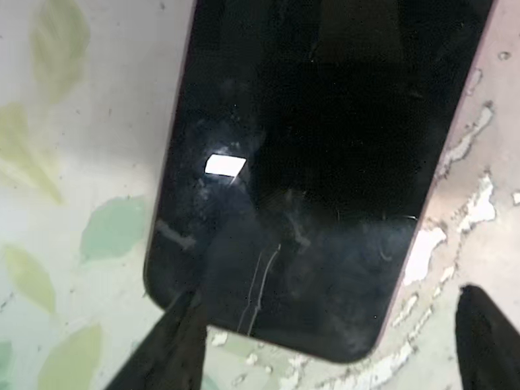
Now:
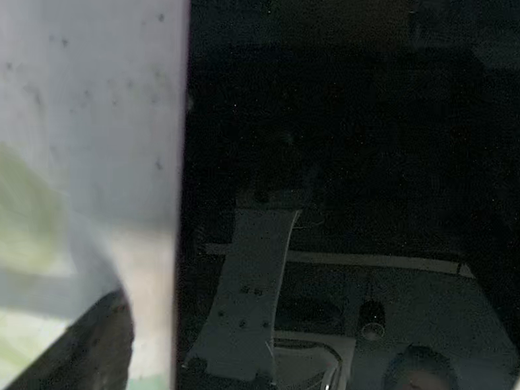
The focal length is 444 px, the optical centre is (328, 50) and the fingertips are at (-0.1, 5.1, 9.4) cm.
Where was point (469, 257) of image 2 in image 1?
[390, 88]
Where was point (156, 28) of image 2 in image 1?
out of view
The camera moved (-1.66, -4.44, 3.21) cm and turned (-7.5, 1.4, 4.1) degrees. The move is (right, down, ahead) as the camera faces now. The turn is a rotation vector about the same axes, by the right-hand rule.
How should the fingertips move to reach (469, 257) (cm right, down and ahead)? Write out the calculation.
Match in image 1: (390, 88)
Lens distortion: small
Corrected for the turn = (390, 88) rotated by (7.5, -1.4, -4.1) degrees = (379, 26)
Parallax in y = 26 - 257 = -231 px
Pixels from centre = 26 - 50 = -24 px
Depth = (focal length · move down - pixels from centre · move ahead) / parallax = (444 · (-4.44) - (-24) · 3.21) / (-231) = (-1971.36 - (-77.04)) / (-231) = -1894.32 / (-231) = 8.2 cm
Right of the camera ≈ 2.6 cm
Down from the camera ≈ 3.5 cm
From the fingertips = (right, down, depth) - fingertips = (2.6, 3.5, 8.2) - (-0.1, 5.1, 9.4) = (2.7, -1.6, -1.2) cm
If I closed now, would that point be between the fingertips? no
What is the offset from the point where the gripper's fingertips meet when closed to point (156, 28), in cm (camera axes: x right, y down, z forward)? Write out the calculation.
Match in image 1: out of view, so can't triangulate
Depth by eye ≈ 7.7 cm
Right of the camera = (x - centre x) · depth / focal length = (156 - 328) · 7.7 / 444 = -3.0 cm
Down from the camera = (y - centre y) · depth / focal length = (28 - 50) · 7.7 / 444 = -0.4 cm
From the fingertips = (right, down, depth) - fingertips = (-3.0, -0.4, 7.7) - (-0.1, 5.1, 9.4) = (-2.9, -5.5, -1.7) cm
If I closed now, would that point be between the fingertips? no
